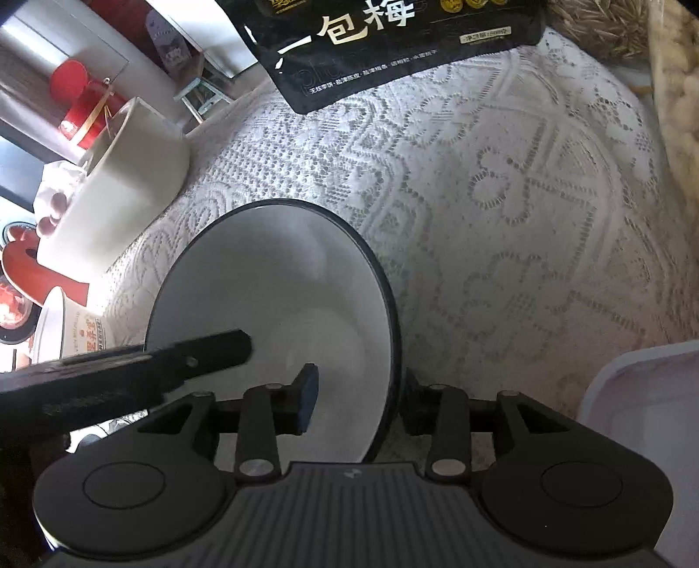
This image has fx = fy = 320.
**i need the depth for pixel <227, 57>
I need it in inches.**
43.0in

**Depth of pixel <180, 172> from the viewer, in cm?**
29.7cm

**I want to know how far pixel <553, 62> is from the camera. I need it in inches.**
6.8in

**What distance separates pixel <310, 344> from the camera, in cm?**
14.7cm

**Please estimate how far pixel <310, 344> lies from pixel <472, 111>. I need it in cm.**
19.0cm

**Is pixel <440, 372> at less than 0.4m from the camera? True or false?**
True

